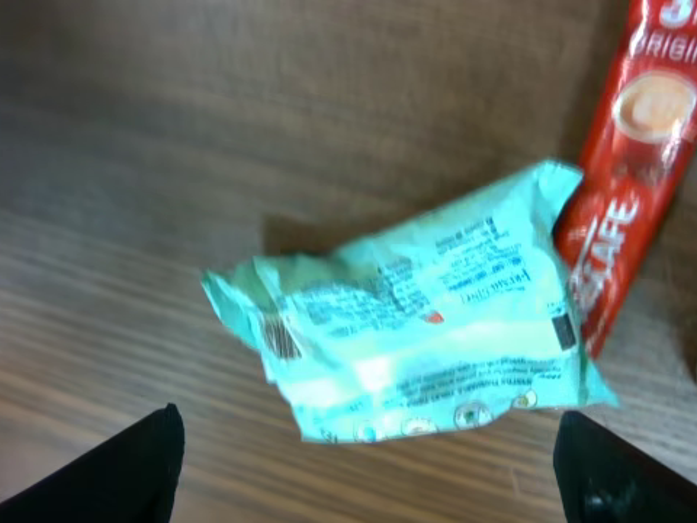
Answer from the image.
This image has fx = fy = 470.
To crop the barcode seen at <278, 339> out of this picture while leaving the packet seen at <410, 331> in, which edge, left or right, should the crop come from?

left

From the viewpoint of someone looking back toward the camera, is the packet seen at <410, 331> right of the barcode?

no

